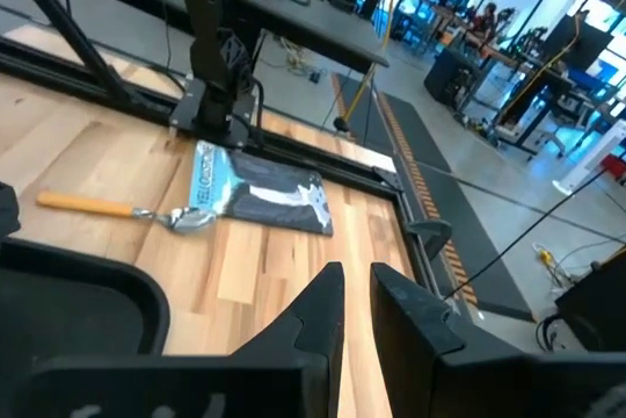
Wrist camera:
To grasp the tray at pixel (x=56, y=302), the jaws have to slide left.
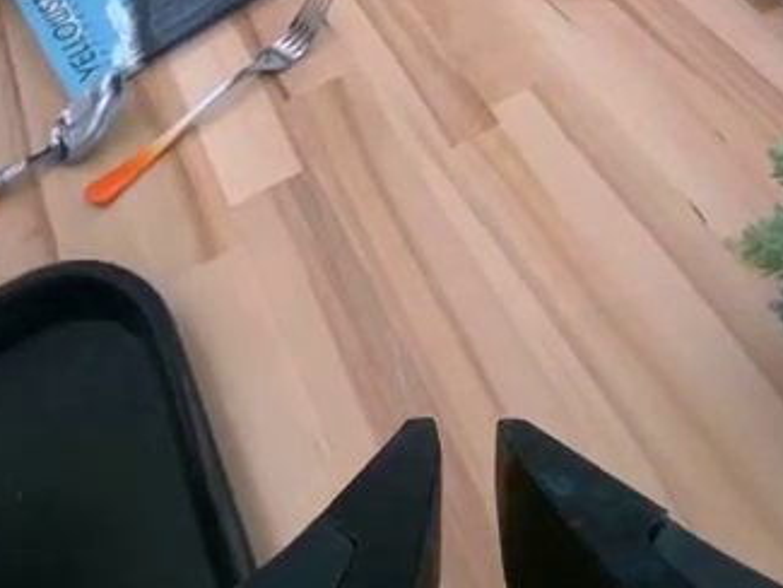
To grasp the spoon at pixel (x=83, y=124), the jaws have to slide left.
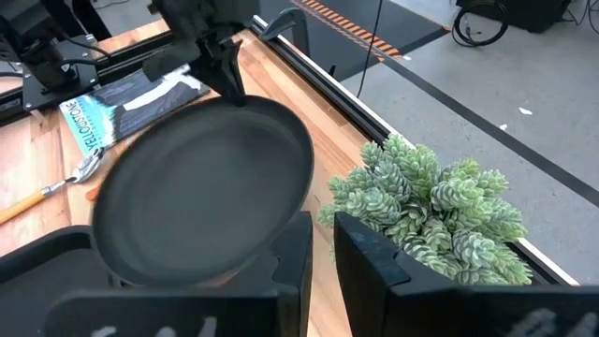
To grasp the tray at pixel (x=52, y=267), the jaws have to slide left.
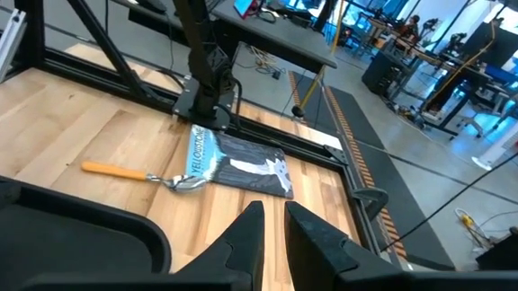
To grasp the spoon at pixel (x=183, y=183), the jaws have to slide left.
